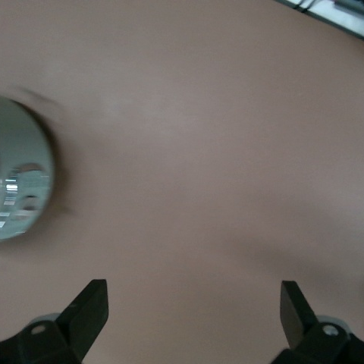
Getting the TCP in line with the steel pot located at x=2, y=181 takes 10.3 inches left and 1.9 inches up.
The fingertips would come level with the steel pot located at x=2, y=181 after a forward move of 8.5 inches.
